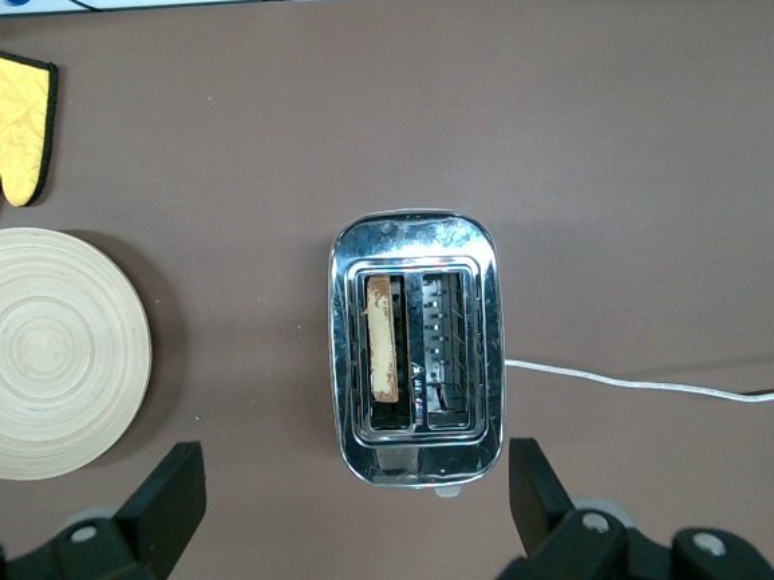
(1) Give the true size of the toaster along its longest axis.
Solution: 24.4 cm
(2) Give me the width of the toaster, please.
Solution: 15.4 cm
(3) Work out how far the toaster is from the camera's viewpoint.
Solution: 45.5 cm
